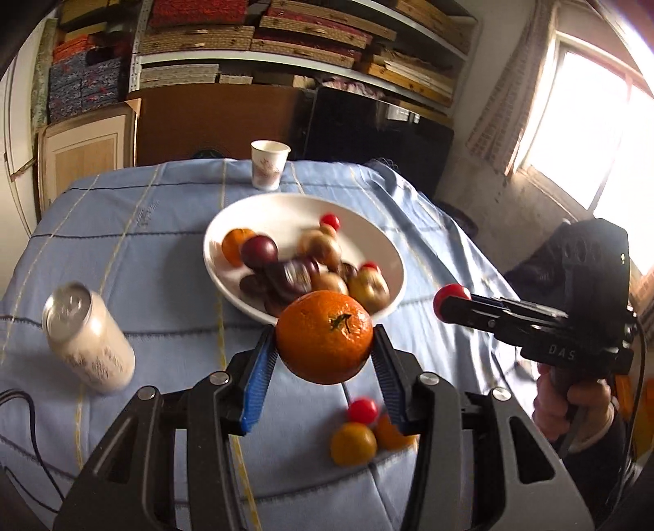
**Question:** Please verify whether the lens is less than 500 mm from the round table at pixel column 122, row 229. Yes or no?
**Answer:** Yes.

**Question:** Depth-wise, the white bowl at pixel column 390, row 248 or pixel column 423, row 255: which comes first? Answer in a sentence.
**Answer:** When the white bowl at pixel column 390, row 248 and pixel column 423, row 255 are compared by distance to the camera, the closer is the white bowl at pixel column 390, row 248.

**Question:** The small red tomato at pixel column 362, row 410 and the paper cup at pixel column 269, row 164: which one is nearer to the camera? Answer in a sentence.
**Answer:** Of the paper cup at pixel column 269, row 164 and the small red tomato at pixel column 362, row 410, the one nearer the lens is the small red tomato.

**Question:** Is the gap between the camera and pixel column 442, row 373 smaller than 600 mm? Yes or no?
**Answer:** Yes.

